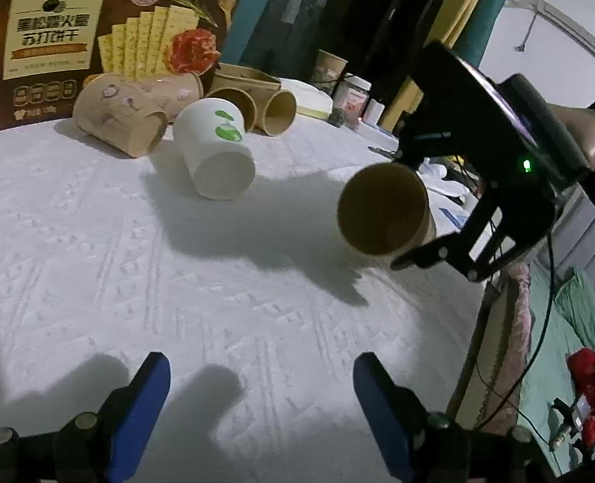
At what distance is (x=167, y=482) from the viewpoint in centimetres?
9.6

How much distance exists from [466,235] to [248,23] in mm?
544

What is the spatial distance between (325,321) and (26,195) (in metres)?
0.254

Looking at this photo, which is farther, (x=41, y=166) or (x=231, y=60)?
(x=231, y=60)

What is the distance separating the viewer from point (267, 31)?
119.6cm

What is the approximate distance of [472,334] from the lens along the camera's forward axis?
0.283 meters

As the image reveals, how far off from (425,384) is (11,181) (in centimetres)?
37.7

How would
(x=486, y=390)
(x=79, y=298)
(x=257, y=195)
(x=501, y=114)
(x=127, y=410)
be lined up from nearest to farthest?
1. (x=127, y=410)
2. (x=501, y=114)
3. (x=79, y=298)
4. (x=257, y=195)
5. (x=486, y=390)

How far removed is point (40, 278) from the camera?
139 mm

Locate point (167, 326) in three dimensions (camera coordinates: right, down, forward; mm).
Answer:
(-71, 46, 158)

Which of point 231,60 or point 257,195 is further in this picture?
point 231,60

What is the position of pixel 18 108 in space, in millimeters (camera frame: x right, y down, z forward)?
(-315, -172, 232)

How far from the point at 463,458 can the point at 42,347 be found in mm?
180

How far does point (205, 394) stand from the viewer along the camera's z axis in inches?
5.41

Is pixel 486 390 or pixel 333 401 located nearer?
pixel 333 401

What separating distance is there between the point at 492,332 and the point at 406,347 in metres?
1.519

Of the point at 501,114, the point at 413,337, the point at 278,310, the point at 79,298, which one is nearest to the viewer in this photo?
the point at 501,114

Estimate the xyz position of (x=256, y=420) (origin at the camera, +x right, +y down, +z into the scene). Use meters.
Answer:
(-0.019, 0.090, 0.138)

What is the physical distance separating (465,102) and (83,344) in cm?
22.4

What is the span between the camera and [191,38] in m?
0.353

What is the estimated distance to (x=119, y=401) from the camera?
0.072 meters

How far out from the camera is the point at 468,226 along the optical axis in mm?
195

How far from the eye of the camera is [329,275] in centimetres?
25.3
